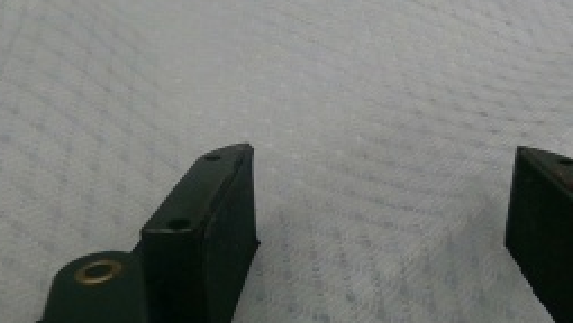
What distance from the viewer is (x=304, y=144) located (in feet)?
0.417

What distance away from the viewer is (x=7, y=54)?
13.8 centimetres

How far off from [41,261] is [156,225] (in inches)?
2.07

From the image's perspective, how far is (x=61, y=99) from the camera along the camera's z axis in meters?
0.130

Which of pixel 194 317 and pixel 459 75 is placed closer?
pixel 194 317

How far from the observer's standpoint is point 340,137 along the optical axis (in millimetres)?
128

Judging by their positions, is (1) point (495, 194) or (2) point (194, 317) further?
(1) point (495, 194)

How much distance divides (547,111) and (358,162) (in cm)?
5.9

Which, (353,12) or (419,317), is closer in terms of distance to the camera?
(419,317)

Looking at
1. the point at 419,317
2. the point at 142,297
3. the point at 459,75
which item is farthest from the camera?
the point at 459,75

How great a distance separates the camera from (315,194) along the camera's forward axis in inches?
4.69

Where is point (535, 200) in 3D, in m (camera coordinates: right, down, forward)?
(0.045, 0.007, 0.084)

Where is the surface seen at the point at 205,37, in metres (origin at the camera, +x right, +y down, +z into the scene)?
(-0.023, -0.036, 0.145)

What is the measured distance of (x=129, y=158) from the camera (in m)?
0.123

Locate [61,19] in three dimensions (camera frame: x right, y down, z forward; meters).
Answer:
(-0.063, -0.041, 0.145)

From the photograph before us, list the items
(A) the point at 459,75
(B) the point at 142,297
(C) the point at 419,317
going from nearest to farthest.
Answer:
1. (B) the point at 142,297
2. (C) the point at 419,317
3. (A) the point at 459,75

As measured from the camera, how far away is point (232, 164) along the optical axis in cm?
8.8

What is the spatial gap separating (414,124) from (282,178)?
40 millimetres

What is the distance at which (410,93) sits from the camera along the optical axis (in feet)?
0.451

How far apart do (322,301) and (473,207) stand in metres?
0.044

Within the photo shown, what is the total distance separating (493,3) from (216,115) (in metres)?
0.102

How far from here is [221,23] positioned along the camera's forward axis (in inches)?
5.82

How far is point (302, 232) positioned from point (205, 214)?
0.044 m
